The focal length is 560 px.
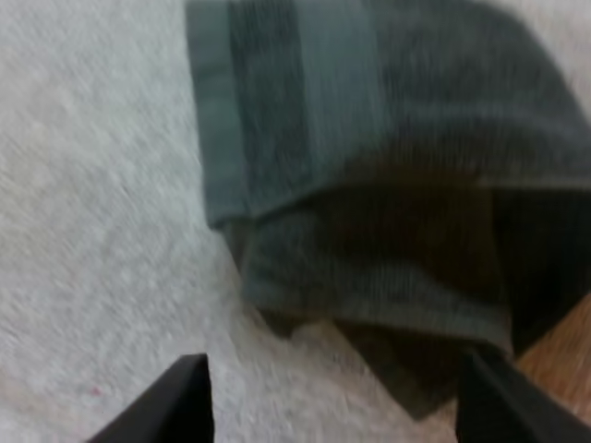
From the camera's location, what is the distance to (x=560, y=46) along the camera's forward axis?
0.874ft

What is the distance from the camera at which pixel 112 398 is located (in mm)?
240

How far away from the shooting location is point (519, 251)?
0.565ft

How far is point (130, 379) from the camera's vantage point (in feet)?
0.79

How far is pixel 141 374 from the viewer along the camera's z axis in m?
0.24
